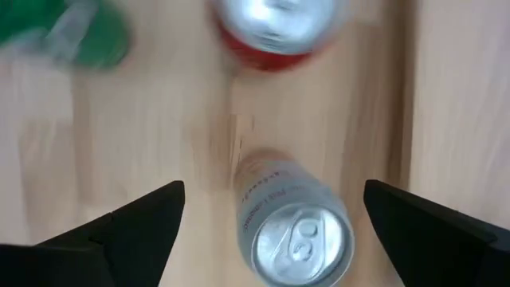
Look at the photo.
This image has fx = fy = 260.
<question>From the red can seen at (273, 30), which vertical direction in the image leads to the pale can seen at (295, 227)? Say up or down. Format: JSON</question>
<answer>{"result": "down"}</answer>
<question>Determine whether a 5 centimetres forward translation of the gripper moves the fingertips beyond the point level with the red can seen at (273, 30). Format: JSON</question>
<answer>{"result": true}</answer>
